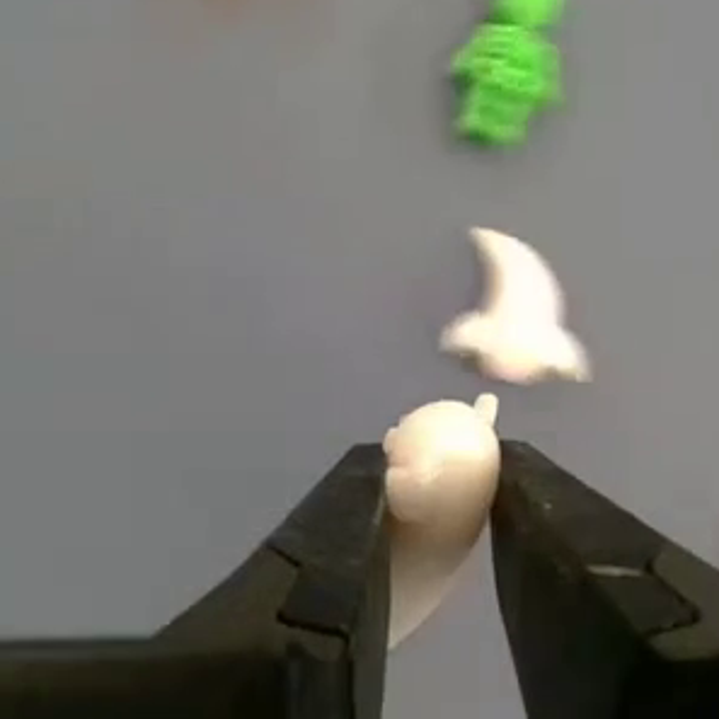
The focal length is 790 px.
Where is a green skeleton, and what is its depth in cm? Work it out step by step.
Position in the image: (504, 61)
Opposite edges: (458, 54), (558, 56)
Apparent size = √((558 - 458)² + (56 - 54)²) = 100 px
Real size ≈ 2.1 cm
Distance = focal length × real size / apparent size = 790 × 2.1 / 100 = 16.6 cm
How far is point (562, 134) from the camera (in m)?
0.170
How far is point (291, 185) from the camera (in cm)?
15.9
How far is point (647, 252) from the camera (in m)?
0.175
